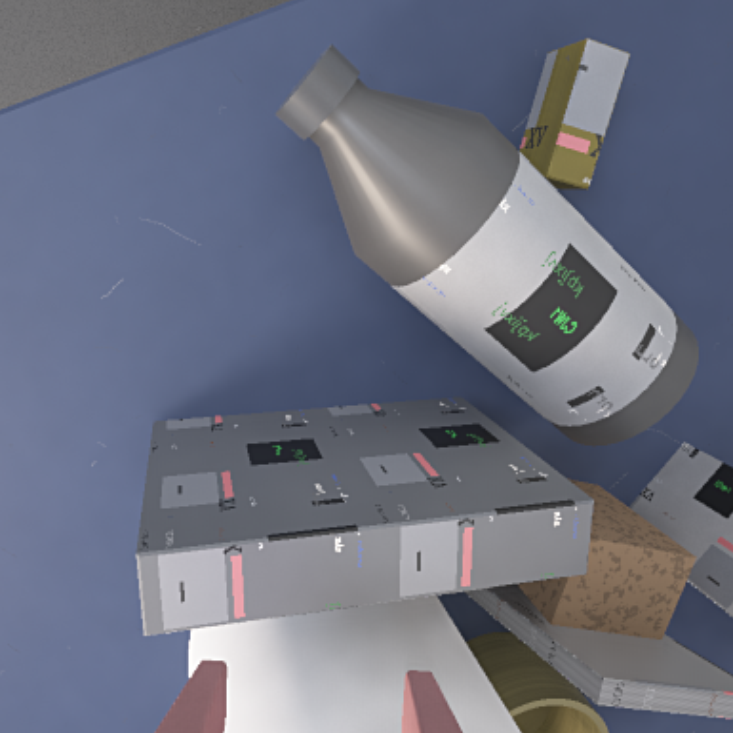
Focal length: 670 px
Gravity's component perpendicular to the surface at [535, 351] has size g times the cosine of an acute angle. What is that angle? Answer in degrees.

36

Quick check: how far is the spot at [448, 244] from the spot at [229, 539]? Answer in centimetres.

11.7

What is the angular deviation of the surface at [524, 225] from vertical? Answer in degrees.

76

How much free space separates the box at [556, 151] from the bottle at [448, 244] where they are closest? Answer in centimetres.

0.4

